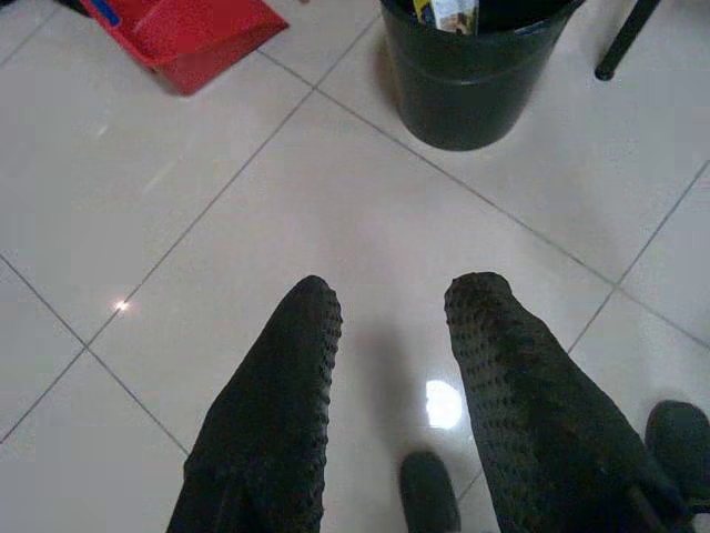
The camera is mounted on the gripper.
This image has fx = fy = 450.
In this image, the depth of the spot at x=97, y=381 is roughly 66.0 cm.
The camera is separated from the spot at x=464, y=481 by 56.9 cm.
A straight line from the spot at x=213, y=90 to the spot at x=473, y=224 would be 49.0 cm long.
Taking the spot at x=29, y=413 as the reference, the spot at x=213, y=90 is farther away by 11.1 cm.
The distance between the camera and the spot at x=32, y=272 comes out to 73.0 cm.
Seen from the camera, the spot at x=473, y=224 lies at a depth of 65.3 cm.
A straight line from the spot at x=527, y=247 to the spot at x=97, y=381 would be 64.5 cm long.
